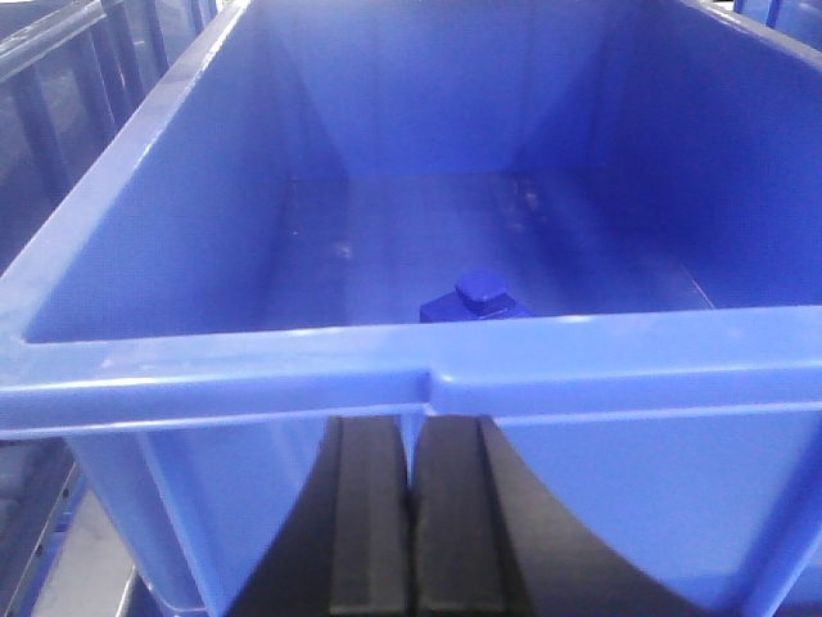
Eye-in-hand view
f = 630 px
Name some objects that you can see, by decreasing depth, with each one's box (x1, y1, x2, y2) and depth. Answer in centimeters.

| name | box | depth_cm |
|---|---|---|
| blue plastic bin | [0, 0, 822, 617] | 52.6 |
| blue plastic object | [420, 270, 533, 323] | 31.3 |

